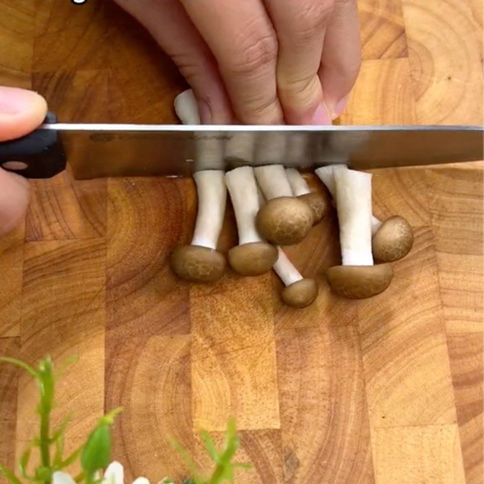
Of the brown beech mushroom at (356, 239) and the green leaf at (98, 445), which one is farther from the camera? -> the brown beech mushroom
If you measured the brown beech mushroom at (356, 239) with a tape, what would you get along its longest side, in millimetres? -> 53 millimetres
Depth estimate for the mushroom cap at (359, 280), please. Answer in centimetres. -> 40.0 centimetres
